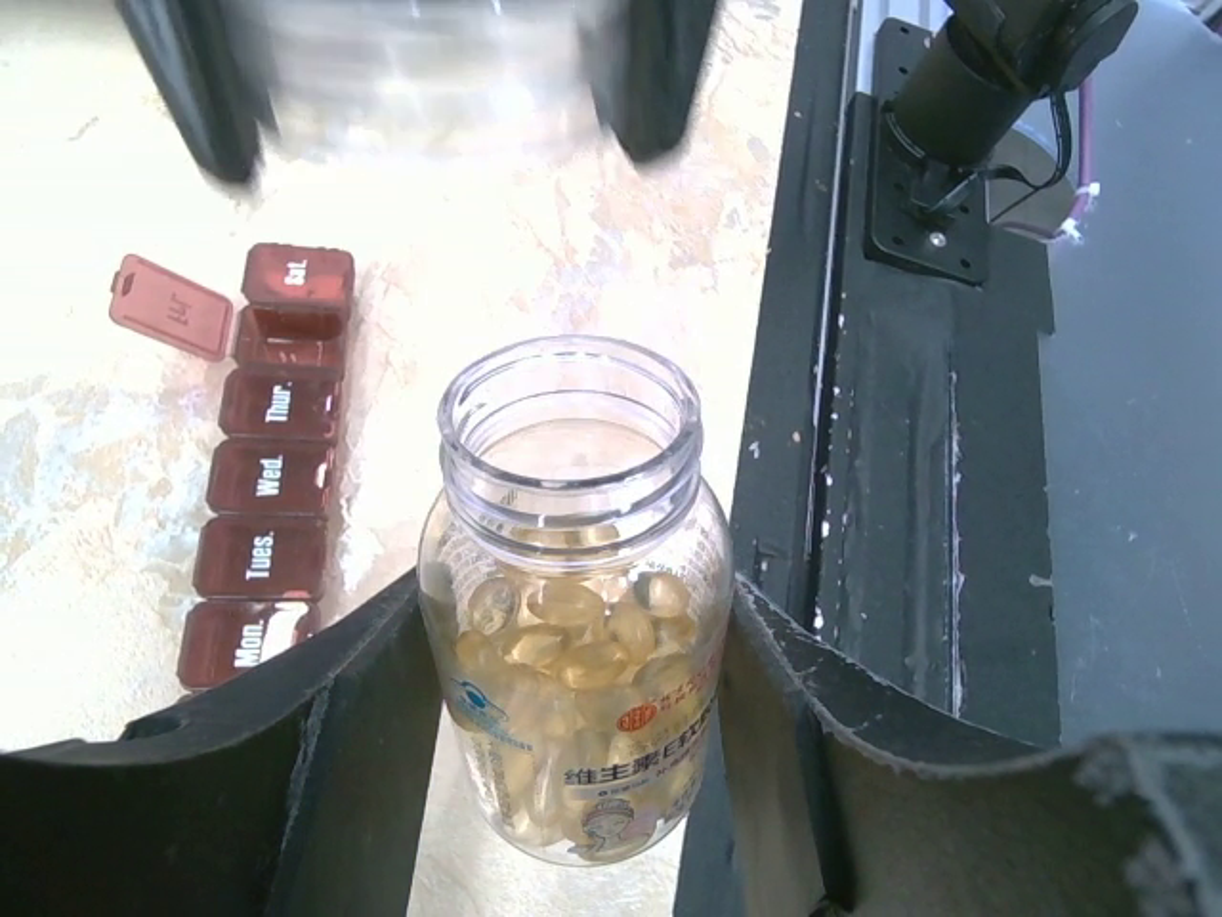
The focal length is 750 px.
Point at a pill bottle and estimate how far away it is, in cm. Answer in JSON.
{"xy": [575, 545], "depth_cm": 9.4}
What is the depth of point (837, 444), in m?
0.342
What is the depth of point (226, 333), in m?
0.281
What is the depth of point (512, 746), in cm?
11.5
